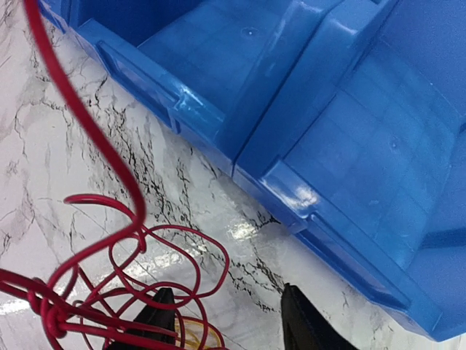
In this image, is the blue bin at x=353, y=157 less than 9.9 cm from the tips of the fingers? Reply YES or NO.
NO.
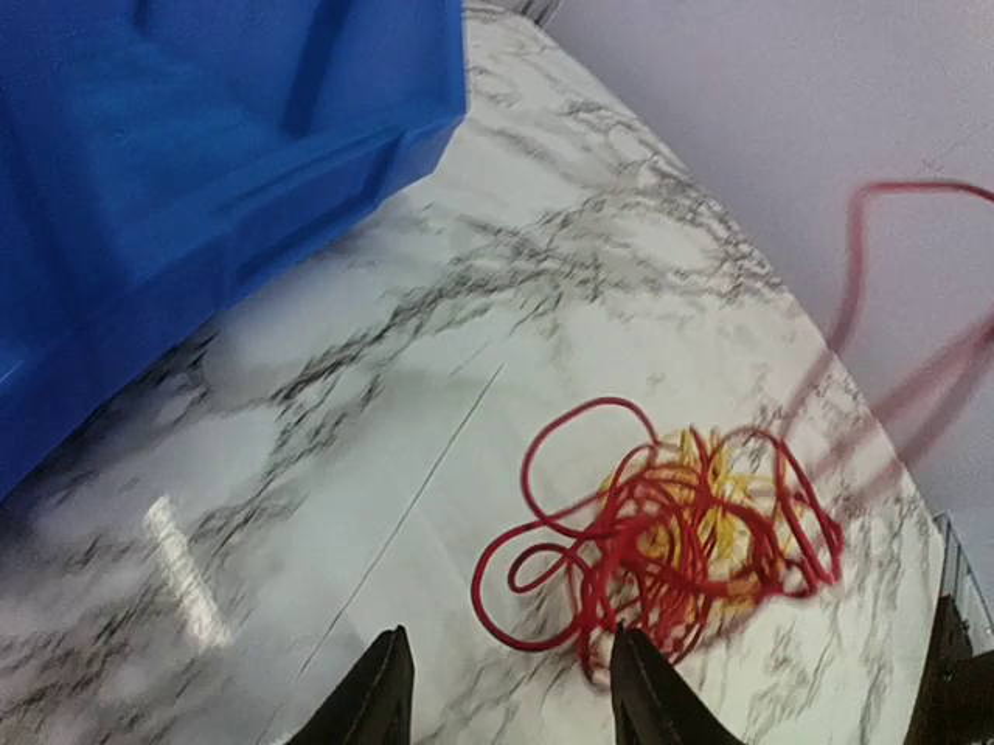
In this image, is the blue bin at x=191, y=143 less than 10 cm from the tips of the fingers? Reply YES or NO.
NO.
